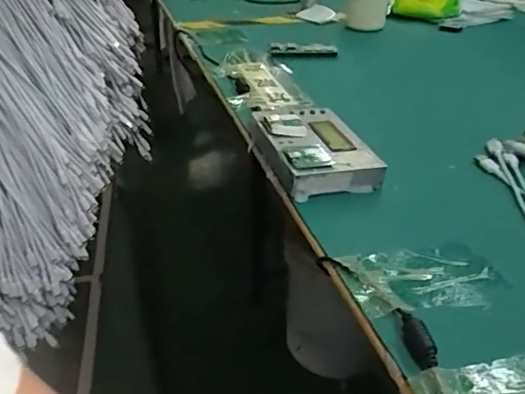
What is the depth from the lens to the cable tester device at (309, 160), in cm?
51.2
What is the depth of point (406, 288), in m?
0.371
